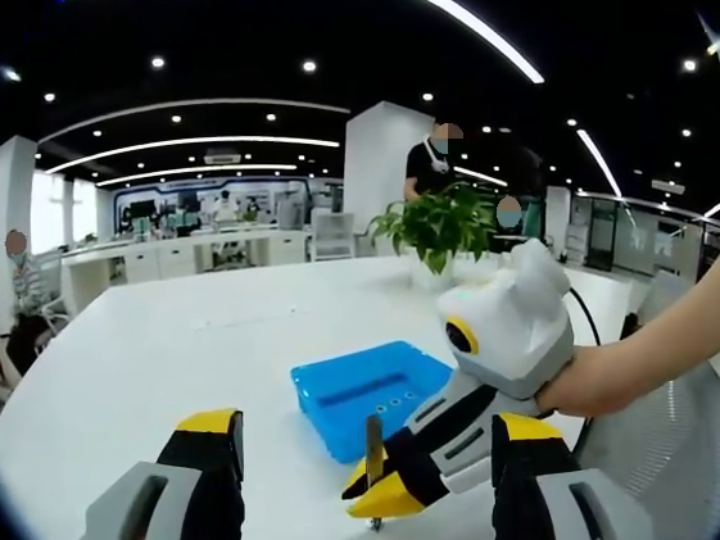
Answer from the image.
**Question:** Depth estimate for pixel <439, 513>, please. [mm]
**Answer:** 149 millimeters.

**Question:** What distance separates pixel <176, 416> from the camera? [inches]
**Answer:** 9.5 inches.

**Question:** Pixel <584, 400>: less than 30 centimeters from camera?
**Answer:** Yes.

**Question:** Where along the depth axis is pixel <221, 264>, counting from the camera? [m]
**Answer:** 4.282 meters.

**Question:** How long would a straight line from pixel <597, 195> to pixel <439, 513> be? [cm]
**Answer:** 617.7 centimeters.

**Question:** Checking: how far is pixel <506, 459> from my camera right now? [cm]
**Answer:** 6.5 centimeters.

